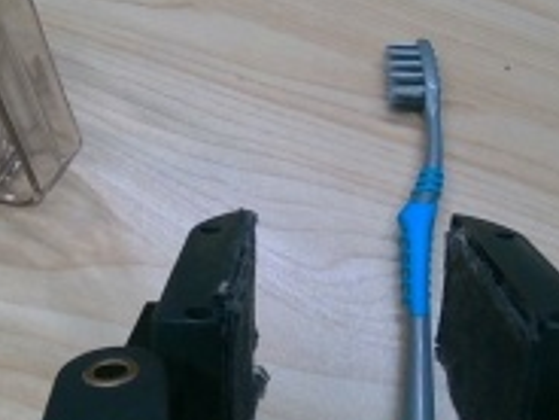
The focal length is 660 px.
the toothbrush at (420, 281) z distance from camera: 18.3 cm.
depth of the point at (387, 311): 19.2 cm.
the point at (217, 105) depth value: 23.3 cm.
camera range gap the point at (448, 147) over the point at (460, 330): 12.7 cm.
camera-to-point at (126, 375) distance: 7.1 cm.
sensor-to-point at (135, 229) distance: 20.8 cm.
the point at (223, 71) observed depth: 24.2 cm.
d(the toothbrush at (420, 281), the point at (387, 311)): 1.5 cm.
